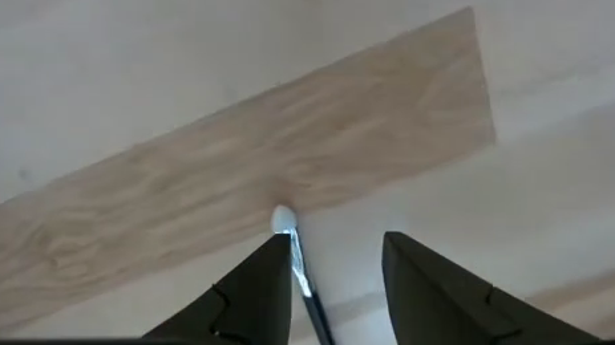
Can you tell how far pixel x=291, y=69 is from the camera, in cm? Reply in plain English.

Estimated at 12.6 cm.

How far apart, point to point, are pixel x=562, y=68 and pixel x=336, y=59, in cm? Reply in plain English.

That's roughly 7.0 cm.

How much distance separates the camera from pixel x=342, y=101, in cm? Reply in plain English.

13.2 cm.

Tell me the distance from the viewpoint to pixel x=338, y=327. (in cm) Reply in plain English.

Around 17.8 cm.

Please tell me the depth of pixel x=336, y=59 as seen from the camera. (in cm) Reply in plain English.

I'd estimate 12.5 cm.

